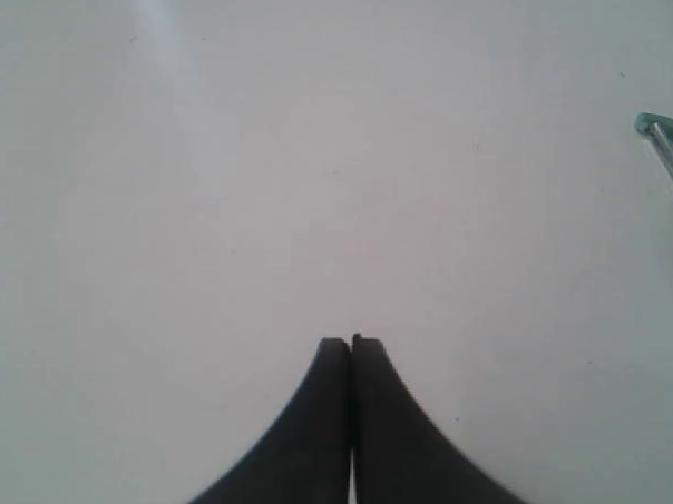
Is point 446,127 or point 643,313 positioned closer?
point 643,313

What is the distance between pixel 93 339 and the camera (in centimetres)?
25.8

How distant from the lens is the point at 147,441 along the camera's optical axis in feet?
0.74

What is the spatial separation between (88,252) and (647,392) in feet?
0.89

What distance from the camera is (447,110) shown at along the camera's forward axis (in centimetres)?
35.2

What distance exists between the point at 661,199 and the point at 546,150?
0.07 meters

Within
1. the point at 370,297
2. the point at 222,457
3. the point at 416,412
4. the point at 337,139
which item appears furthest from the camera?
the point at 337,139

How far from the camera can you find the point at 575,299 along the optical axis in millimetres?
256

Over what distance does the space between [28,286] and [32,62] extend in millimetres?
231

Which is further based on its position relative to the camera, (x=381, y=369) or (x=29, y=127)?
(x=29, y=127)

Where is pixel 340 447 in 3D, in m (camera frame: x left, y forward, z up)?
(-0.001, 0.078, -0.027)

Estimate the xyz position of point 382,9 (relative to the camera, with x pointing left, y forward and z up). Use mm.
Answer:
(-37, 437, 196)

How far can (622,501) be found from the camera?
0.20m

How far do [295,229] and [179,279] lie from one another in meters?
0.07

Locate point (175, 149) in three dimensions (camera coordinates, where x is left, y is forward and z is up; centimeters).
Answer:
(10.1, 34.6, 6.5)

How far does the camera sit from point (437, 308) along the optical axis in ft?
0.84

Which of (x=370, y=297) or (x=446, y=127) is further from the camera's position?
(x=446, y=127)

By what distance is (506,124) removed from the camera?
34.0cm

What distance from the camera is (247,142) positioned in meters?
0.34

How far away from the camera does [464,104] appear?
0.35 m

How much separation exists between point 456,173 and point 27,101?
0.30m

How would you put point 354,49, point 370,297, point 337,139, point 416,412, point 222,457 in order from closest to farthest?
point 416,412 → point 222,457 → point 370,297 → point 337,139 → point 354,49

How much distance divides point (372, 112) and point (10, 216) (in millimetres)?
224
